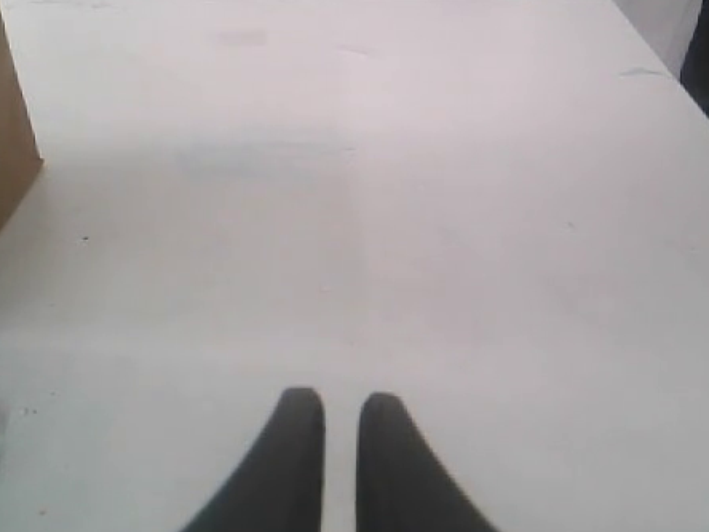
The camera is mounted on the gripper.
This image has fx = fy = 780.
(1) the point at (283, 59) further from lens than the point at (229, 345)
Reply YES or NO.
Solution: YES
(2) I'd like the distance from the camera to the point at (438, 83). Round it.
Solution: ~57 cm
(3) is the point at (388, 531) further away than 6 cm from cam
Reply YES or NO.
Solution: YES
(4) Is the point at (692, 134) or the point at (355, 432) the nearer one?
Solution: The point at (355, 432)
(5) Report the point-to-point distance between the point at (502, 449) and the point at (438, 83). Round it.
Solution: ~33 cm
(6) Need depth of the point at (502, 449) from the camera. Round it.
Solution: ~31 cm
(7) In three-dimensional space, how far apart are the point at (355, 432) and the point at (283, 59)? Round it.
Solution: ~36 cm
